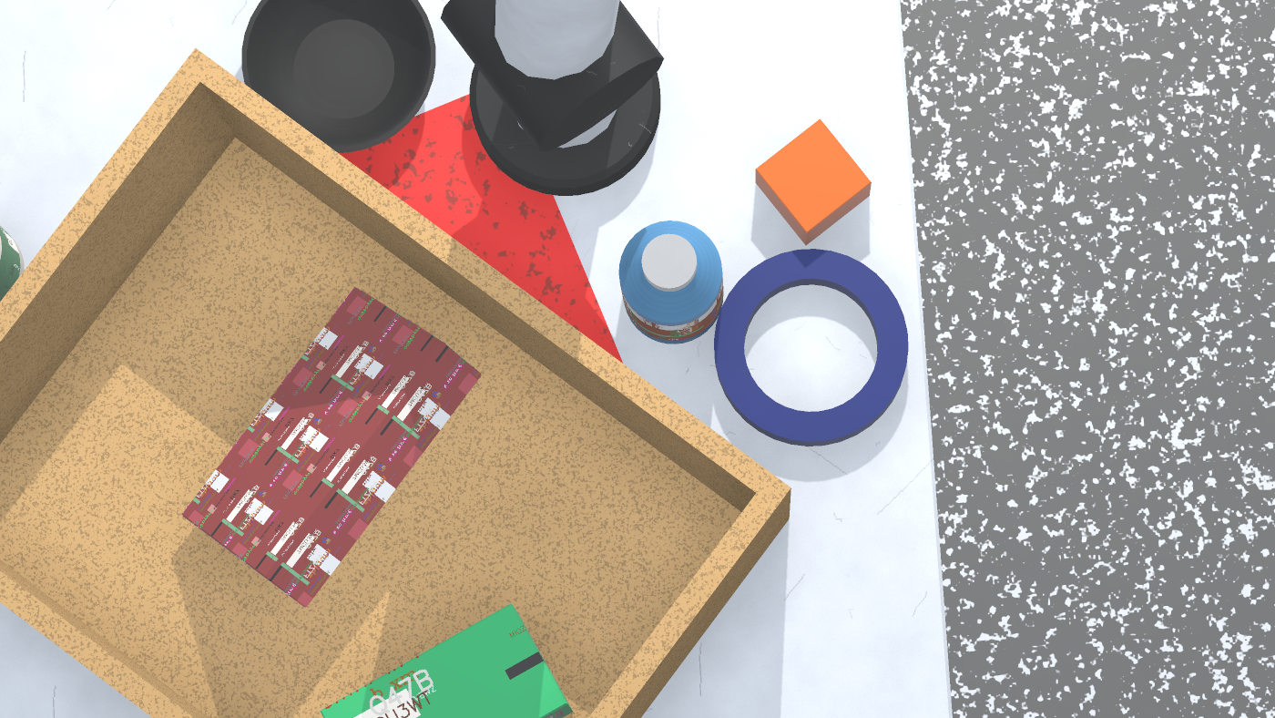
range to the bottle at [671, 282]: 2.5 m.
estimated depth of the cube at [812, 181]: 2.6 m.
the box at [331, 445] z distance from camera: 2.5 m.
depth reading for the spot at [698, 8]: 2.6 m.
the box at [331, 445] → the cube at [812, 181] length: 0.3 m.
